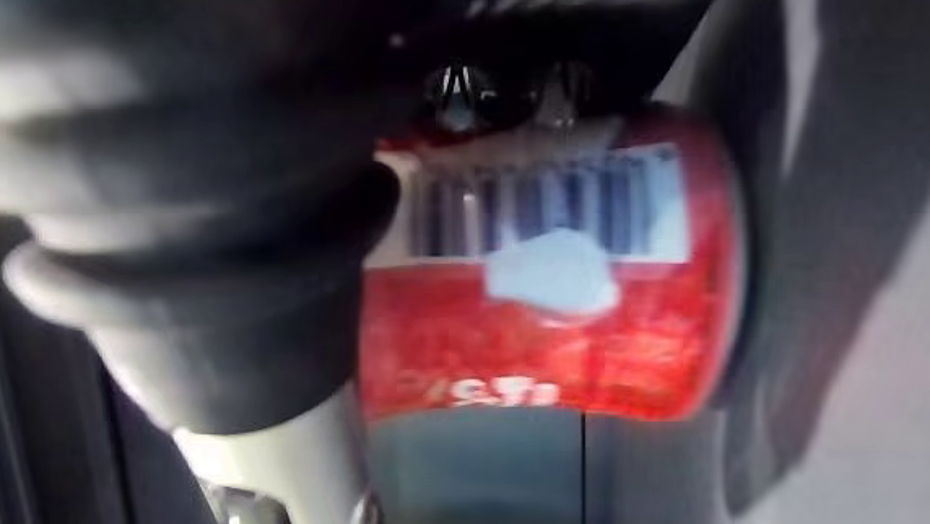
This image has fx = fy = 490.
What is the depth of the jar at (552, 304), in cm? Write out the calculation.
Real span ~ 5.2 cm
Endpoints: (551, 126), (553, 406)
Span in the image = sqrt((553 - 551)**2 + (406 - 126)**2) = 280 px
Distance from the camera = focal length * real span / span in the image = 490 * 5.2 / 280 = 9.1 cm
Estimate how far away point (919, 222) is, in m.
0.044
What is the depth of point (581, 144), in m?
0.088
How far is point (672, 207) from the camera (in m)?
0.083
